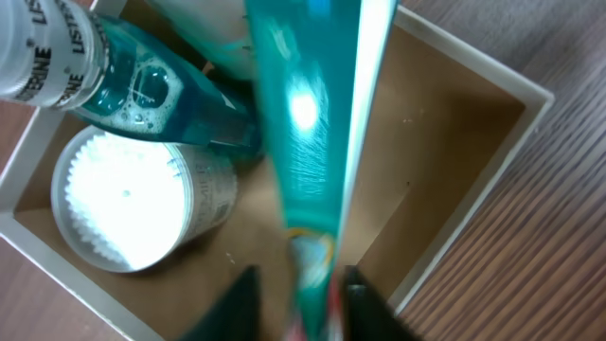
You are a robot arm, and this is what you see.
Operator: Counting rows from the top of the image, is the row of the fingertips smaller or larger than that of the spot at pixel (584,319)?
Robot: The row number is smaller for the fingertips.
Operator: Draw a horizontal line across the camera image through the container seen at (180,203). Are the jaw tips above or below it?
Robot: In the camera image, the jaw tips are below the container seen at (180,203).
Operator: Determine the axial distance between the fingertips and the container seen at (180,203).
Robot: Close to 6.7 cm.
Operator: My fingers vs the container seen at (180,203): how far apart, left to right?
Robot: Roughly 6.4 cm left for the container seen at (180,203).
